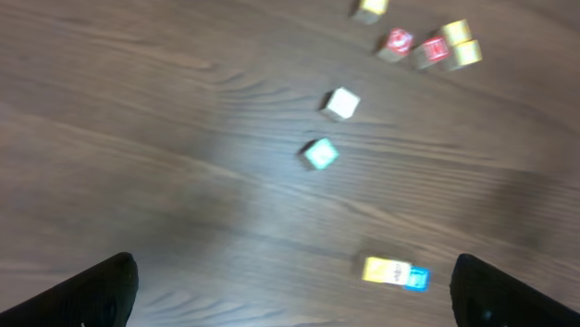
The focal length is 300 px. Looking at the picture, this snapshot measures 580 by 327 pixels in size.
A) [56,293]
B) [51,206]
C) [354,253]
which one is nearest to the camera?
[56,293]

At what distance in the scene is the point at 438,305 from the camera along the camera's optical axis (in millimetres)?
441

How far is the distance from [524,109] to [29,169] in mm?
690

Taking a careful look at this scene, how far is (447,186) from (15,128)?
557 millimetres

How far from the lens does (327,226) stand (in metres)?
0.406

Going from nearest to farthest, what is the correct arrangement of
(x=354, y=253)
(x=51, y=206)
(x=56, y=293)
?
(x=56, y=293), (x=51, y=206), (x=354, y=253)

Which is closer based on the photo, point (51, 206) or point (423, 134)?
point (51, 206)

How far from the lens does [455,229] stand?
1.470ft

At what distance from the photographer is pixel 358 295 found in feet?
1.359

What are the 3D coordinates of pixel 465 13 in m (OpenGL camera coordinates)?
(0.271, 0.231, -0.459)

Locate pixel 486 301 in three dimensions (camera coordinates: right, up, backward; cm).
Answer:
(5.1, -3.6, -7.7)

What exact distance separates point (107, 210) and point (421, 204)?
414 mm

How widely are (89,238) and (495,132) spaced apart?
582mm

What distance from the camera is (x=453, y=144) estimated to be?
449 mm

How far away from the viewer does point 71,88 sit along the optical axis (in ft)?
1.129

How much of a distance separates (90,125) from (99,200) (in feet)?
0.289

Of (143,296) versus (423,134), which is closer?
(143,296)

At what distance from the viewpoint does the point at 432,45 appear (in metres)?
0.408

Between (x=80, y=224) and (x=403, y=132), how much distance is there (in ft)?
1.411

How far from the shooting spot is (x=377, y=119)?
42.4 cm

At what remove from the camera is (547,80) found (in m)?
0.489

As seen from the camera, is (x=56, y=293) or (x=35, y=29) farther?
(x=35, y=29)

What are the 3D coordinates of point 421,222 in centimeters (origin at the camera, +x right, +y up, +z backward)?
(19.1, -8.6, -43.6)
